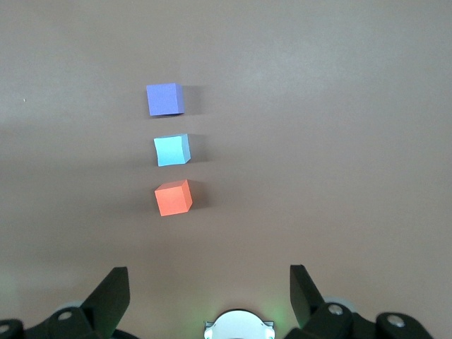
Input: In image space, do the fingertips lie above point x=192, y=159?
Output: No
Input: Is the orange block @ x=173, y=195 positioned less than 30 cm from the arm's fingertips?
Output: No
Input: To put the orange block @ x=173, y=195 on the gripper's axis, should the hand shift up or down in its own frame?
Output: Down
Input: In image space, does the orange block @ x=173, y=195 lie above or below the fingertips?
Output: Above
